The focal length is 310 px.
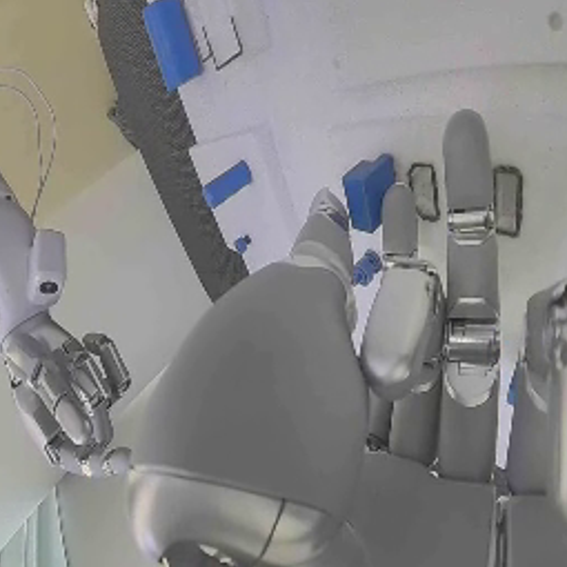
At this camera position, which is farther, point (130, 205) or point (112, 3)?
point (130, 205)

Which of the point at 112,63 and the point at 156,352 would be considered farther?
the point at 156,352

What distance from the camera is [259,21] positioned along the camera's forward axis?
0.142m

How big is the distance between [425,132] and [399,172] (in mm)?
22

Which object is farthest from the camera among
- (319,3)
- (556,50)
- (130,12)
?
(130,12)

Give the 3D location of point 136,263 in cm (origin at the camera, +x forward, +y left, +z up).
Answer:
(150.9, 77.3, 8.1)

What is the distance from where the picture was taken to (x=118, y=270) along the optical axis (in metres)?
1.465

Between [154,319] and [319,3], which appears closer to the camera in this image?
[319,3]

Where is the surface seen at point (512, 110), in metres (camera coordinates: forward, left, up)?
(0.074, -0.073, 0.046)

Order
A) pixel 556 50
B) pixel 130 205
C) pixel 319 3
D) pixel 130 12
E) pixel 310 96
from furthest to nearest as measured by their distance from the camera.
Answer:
pixel 130 205 > pixel 130 12 > pixel 310 96 > pixel 319 3 > pixel 556 50

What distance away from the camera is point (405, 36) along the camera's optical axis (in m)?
0.088

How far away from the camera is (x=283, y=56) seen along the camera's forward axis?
5.83 inches

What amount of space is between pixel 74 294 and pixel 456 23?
170.6 cm

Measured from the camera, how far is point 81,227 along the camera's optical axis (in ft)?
4.414

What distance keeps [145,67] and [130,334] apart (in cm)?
140.3

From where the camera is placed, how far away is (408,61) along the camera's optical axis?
9.3 cm

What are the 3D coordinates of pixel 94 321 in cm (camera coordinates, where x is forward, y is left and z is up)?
(140.9, 97.4, -15.4)

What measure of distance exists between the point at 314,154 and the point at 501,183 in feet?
0.349

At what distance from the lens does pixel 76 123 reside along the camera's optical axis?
75.65 inches

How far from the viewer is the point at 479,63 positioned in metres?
0.073

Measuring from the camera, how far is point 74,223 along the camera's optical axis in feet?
4.352

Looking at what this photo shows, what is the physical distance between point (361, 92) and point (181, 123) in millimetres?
263

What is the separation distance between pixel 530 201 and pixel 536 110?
2.7 cm
